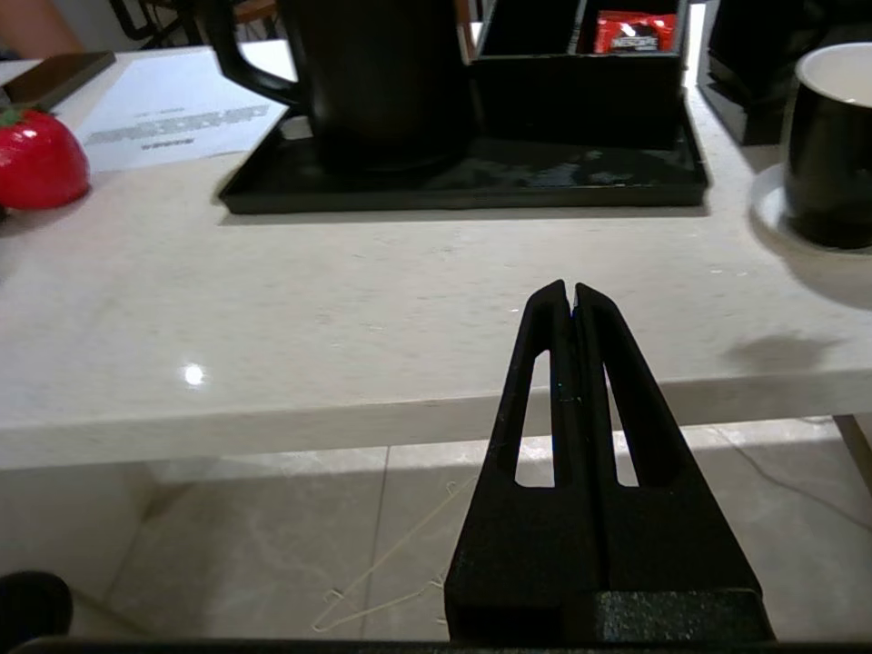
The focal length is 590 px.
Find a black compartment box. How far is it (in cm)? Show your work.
Pixel: (565, 94)
Opposite edges: (473, 74), (682, 74)
Size in the image = 682 - 473 = 209 px
True size ~ 16.4 cm
Depth = focal length * true size / size in the image = 590 * 16.4 / 209 = 46.3 cm
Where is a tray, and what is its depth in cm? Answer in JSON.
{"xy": [512, 173], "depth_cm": 45.0}
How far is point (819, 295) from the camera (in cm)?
33.6
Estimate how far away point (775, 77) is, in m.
0.429
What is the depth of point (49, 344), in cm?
35.4
